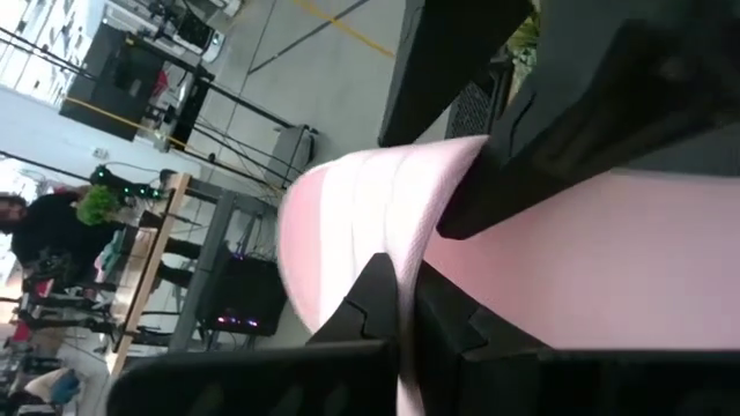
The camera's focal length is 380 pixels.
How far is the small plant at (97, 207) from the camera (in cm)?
203.0
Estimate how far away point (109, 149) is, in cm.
269.6
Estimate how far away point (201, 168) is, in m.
2.650
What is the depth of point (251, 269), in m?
2.389
